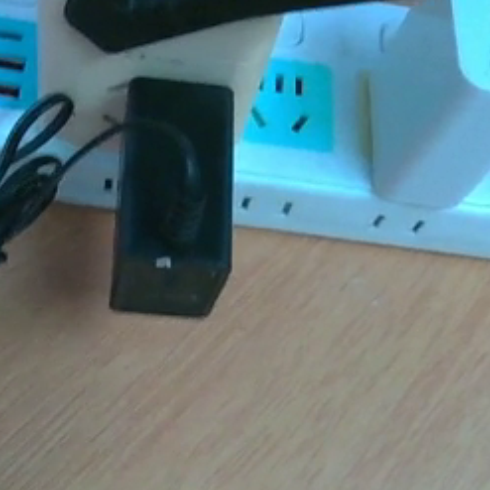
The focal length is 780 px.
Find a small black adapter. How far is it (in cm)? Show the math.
Location: (167, 274)
Endpoints: (168, 313), (184, 81)
Apparent span = √((184 − 168)² + (313 − 81)²) = 233 px
Physical span ≈ 5.6 cm
Distance from the camera = focal length × physical span ÷ apparent span = 780 × 5.6 ÷ 233 = 18.7 cm
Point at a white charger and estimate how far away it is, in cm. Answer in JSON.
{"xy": [471, 74], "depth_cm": 18.3}
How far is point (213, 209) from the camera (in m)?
0.178
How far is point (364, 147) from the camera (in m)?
0.234
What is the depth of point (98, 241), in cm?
24.4
